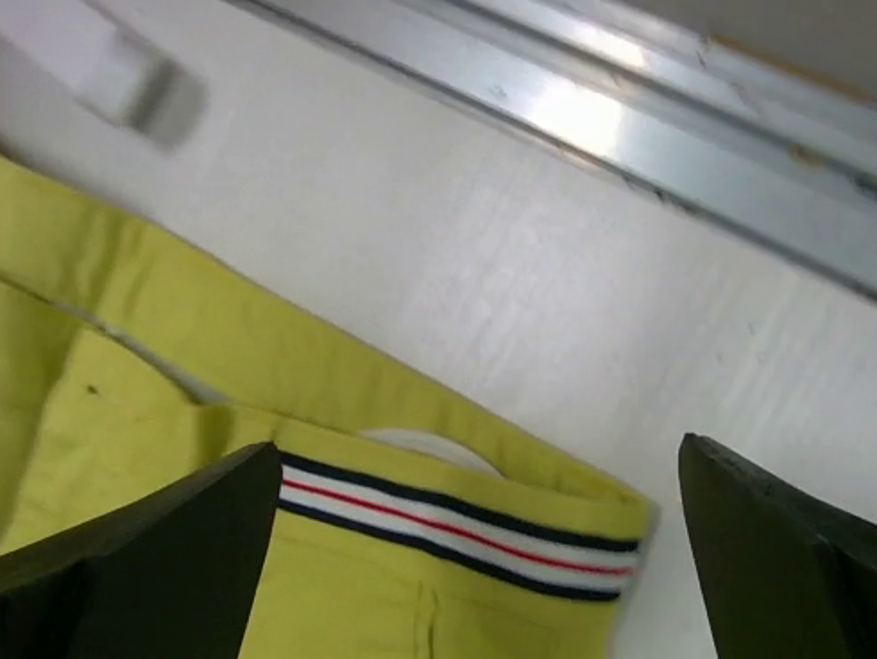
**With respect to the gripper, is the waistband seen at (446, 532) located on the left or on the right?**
Looks like left.

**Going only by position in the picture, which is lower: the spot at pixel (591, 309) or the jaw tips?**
In the picture, the jaw tips appear lower than the spot at pixel (591, 309).

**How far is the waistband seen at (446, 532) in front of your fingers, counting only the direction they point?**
2.0 cm.

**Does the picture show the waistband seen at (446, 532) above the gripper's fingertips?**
No.

